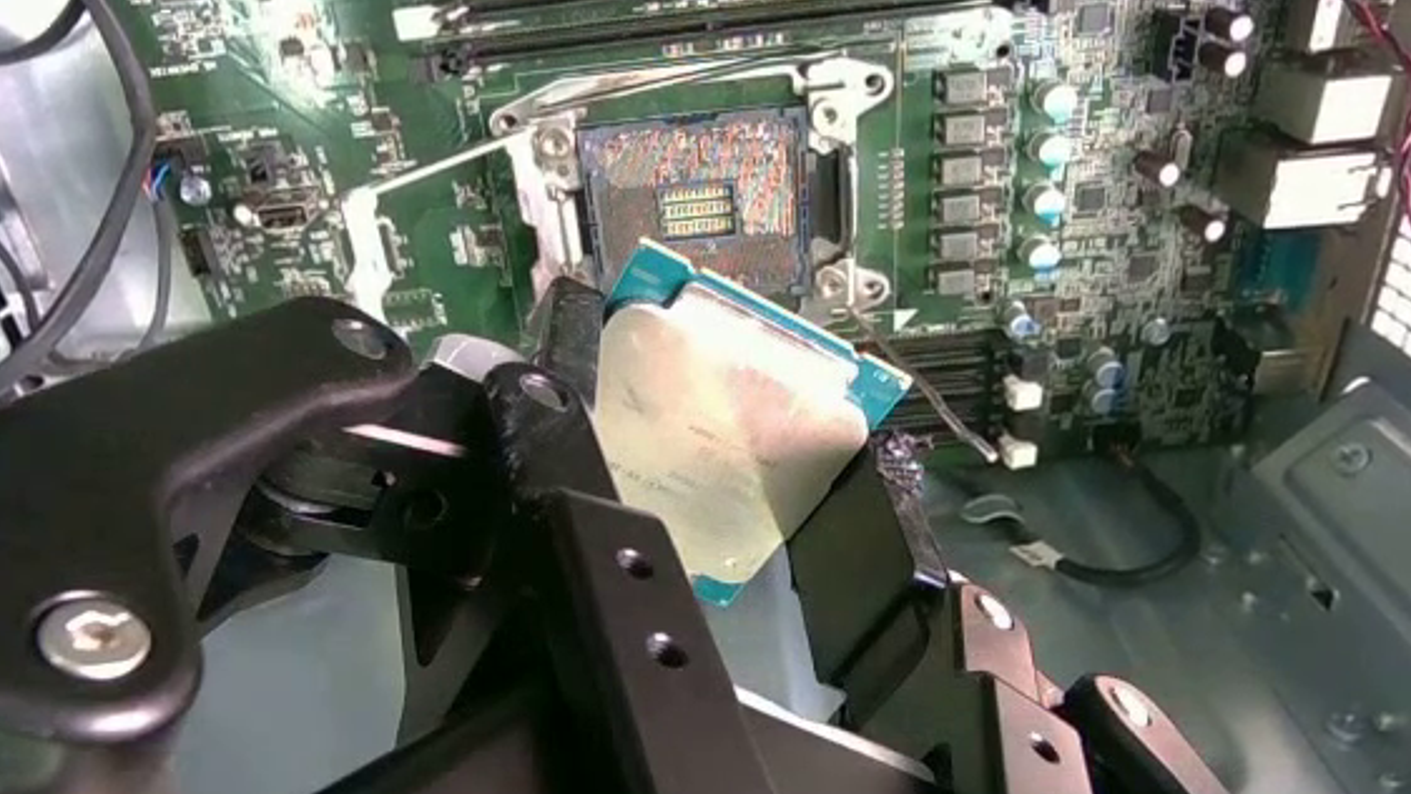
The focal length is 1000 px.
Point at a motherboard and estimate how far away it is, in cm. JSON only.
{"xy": [1023, 124], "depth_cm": 25.5}
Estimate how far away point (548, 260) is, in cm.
26.7
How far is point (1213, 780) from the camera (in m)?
0.100
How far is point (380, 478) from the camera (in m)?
0.108
